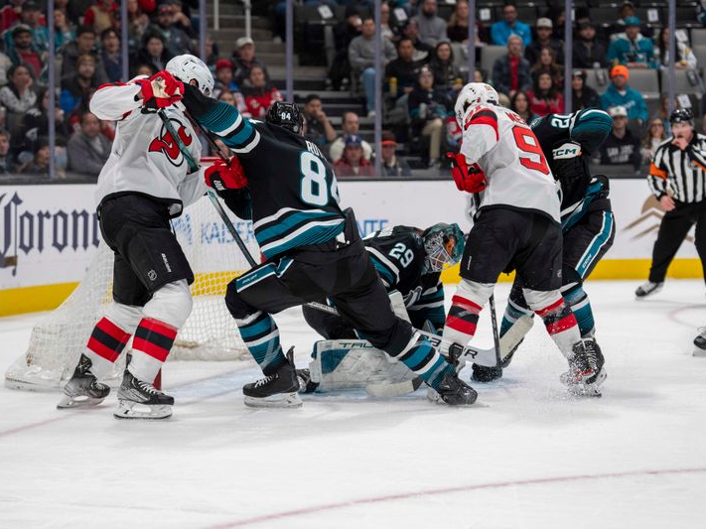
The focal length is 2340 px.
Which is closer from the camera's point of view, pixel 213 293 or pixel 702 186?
pixel 213 293

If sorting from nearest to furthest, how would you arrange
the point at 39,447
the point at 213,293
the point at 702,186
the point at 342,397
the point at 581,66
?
the point at 39,447, the point at 342,397, the point at 213,293, the point at 702,186, the point at 581,66

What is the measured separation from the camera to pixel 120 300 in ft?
26.5

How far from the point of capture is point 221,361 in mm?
10127

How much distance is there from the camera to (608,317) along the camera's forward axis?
43.2 feet

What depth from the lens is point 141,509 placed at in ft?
17.9

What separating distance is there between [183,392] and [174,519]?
11.2 feet

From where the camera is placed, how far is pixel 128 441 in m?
6.93

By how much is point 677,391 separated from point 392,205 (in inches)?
295

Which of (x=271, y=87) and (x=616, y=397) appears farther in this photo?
(x=271, y=87)

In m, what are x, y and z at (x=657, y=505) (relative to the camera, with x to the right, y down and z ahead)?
(0.73, 0.58, 5.58)

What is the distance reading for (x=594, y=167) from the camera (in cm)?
1701

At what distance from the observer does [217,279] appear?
432 inches

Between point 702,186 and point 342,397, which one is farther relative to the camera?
point 702,186

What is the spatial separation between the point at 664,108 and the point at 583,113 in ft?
28.9

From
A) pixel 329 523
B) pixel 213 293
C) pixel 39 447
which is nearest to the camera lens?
pixel 329 523

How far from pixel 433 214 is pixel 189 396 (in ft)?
25.8

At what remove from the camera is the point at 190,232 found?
11.0m

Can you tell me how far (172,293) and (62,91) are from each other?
7.03 metres

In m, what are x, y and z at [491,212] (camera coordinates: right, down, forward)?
(0.48, -0.18, 8.11)

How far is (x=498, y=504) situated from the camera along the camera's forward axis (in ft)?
18.3

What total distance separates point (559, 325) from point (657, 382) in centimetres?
99

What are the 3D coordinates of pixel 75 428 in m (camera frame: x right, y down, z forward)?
(-0.87, 0.51, 7.33)
